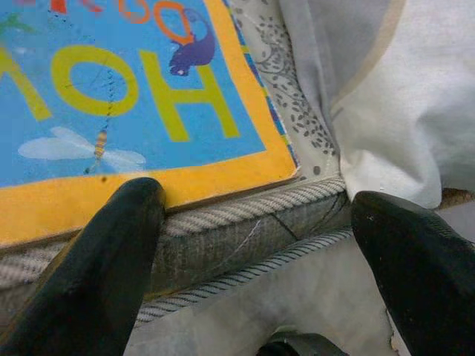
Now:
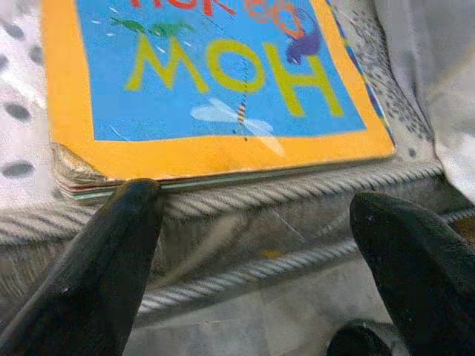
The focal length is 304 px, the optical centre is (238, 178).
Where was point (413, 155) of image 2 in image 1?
[317, 173]
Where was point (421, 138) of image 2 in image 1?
[327, 153]
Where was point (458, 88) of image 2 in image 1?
[357, 104]
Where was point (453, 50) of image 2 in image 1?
[351, 64]
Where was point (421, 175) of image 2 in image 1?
[325, 197]
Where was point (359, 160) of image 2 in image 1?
[257, 188]
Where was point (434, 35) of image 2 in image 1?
[334, 47]
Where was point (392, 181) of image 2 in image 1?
[296, 207]
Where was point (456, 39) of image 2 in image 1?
[353, 54]
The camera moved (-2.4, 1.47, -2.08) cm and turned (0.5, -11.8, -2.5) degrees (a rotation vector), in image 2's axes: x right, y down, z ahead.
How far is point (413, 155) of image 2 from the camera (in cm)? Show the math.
In image 1: (317, 173)
Lens distortion: small
Corrected for the turn = (317, 173) rotated by (-0.5, 11.8, 2.5) degrees = (389, 181)
Disparity in y = 181 − 155 = 26 px
Pixels from centre = 181 − 178 = 3 px
Depth = (focal length × move down − pixels from centre × move ahead) ÷ disparity = (304 × 1.47 − 3 × (-2.08)) ÷ 26 = (446.88 − (-6.24)) ÷ 26 = 453.12 ÷ 26 = 17.4 cm
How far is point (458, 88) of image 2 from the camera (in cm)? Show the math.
In image 1: (357, 104)
Lens distortion: small
Corrected for the turn = (357, 104) rotated by (-0.5, 11.8, 2.5) degrees = (440, 106)
Disparity in x = 440 − 458 = -18 px
Pixels from centre = 440 − 238 = 202 px
Depth = (focal length × move right − pixels from centre × move ahead) ÷ disparity = (304 × (-2.4) − 202 × (-2.08)) ÷ (-18) = (-729.6 − (-420.16)) ÷ (-18) = -309.44 ÷ (-18) = 17.2 cm
